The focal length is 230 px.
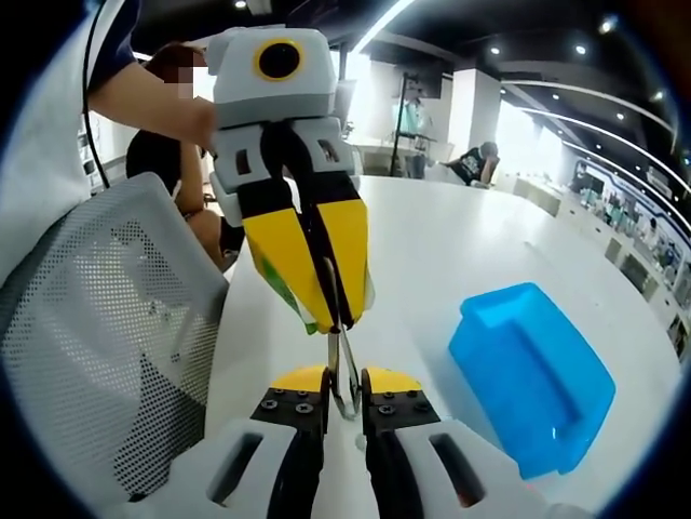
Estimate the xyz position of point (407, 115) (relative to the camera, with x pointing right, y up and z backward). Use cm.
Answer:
(49.5, 122.2, -152.7)

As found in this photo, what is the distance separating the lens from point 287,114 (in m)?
0.12

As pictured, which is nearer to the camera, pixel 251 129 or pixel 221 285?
pixel 251 129

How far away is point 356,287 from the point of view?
84 mm

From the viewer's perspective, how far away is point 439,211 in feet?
1.60

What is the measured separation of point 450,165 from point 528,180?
130.9cm

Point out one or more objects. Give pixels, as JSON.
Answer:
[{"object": "mesh chair", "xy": [120, 325]}]

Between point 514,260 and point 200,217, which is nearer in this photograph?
point 514,260

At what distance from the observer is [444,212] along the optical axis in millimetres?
486

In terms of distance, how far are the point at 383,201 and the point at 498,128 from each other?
4459 mm

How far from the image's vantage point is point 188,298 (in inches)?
7.38

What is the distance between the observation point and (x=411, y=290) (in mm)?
252

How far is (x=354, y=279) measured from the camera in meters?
0.09

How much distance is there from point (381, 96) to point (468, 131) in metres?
1.60

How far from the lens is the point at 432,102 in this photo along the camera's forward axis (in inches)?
122.91

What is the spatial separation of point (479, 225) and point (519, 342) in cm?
33.7

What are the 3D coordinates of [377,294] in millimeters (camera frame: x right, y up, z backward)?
(33, -32, -242)

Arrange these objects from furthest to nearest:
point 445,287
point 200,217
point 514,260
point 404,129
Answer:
point 404,129 > point 200,217 > point 514,260 > point 445,287
